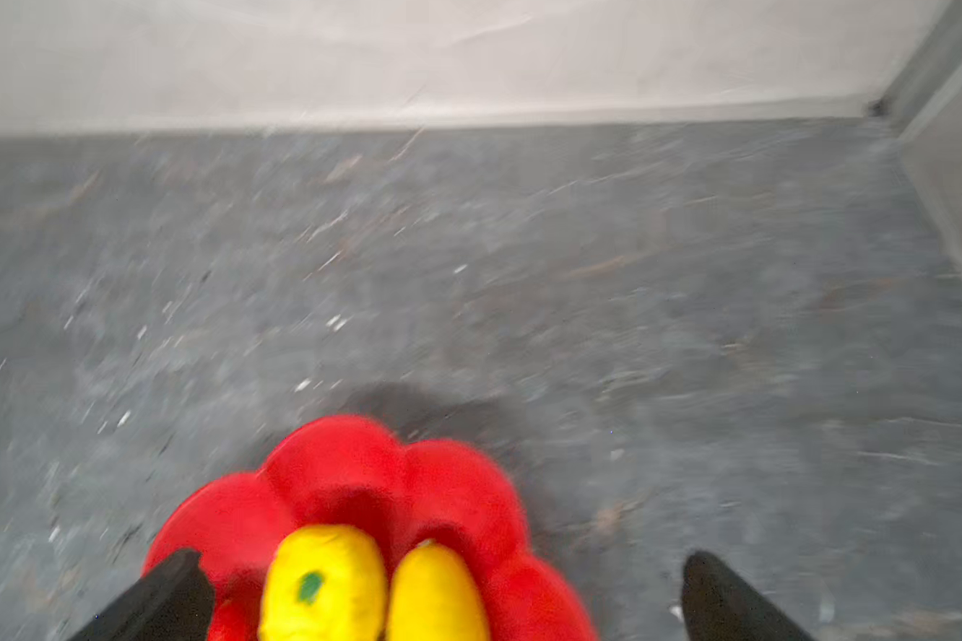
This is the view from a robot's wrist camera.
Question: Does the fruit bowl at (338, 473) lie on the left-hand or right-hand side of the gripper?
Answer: left

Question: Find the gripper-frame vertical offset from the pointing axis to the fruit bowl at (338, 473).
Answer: 140 mm down

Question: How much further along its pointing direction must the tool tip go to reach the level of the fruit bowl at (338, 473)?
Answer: approximately 159 mm

